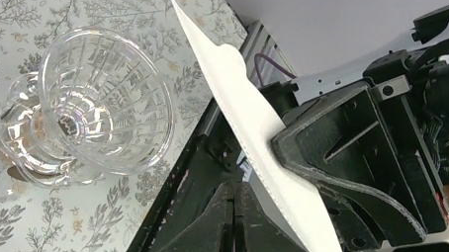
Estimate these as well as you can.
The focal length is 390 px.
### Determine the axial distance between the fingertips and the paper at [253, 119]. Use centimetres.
3.6

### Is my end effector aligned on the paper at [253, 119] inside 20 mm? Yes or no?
yes

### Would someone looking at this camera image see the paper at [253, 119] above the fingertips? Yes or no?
yes

